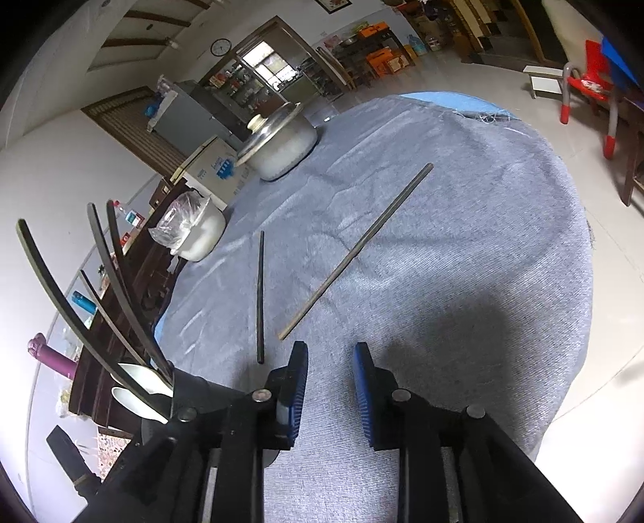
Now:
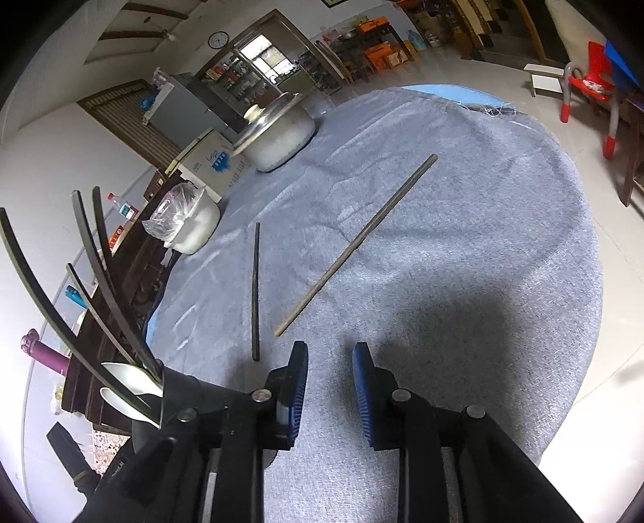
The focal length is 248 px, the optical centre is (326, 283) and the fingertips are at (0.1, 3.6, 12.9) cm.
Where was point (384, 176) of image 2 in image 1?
[382, 185]
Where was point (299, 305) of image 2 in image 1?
[302, 310]
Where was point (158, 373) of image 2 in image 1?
[169, 374]
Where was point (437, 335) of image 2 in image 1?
[432, 338]
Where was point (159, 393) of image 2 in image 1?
[169, 393]
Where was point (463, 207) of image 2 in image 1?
[456, 215]
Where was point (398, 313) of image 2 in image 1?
[393, 317]
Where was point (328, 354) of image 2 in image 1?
[329, 356]
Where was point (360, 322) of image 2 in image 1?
[358, 326]
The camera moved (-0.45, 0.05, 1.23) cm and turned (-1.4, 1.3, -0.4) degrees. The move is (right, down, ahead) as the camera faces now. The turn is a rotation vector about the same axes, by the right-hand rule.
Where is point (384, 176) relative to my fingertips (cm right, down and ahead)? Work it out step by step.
Same point in image 1: (382, 185)
Lens distortion: small
With the camera's turn undone = (382, 185) rotated by (1.4, -1.3, 0.4) degrees = (377, 179)
Disparity in x = 377 - 384 = -7 px, too small to triangulate
Depth: about 25.4 cm
Right of the camera: about 6.5 cm
Down from the camera: about -12.0 cm
From the fingertips = (right, down, depth) - fingertips = (6.5, -12.0, 25.4) - (0.1, 3.6, 12.9) = (6.4, -15.6, 12.5) cm
Between the fingers? no
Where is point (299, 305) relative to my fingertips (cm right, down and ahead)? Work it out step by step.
Same point in image 1: (302, 310)
Lens distortion: small
With the camera's turn undone = (302, 310) rotated by (1.4, -1.3, 0.4) degrees = (296, 304)
Disparity in x = 296 - 299 = -3 px, too small to triangulate
Depth: about 23.4 cm
Right of the camera = (x - centre x) * depth / focal length = (299 - 326) * 23.4 / 248 = -2.5 cm
Down from the camera = (y - centre y) * depth / focal length = (305 - 283) * 23.4 / 248 = 2.1 cm
From the fingertips = (right, down, depth) - fingertips = (-2.5, 2.1, 23.4) - (0.1, 3.6, 12.9) = (-2.6, -1.5, 10.5) cm
Between the fingers? no
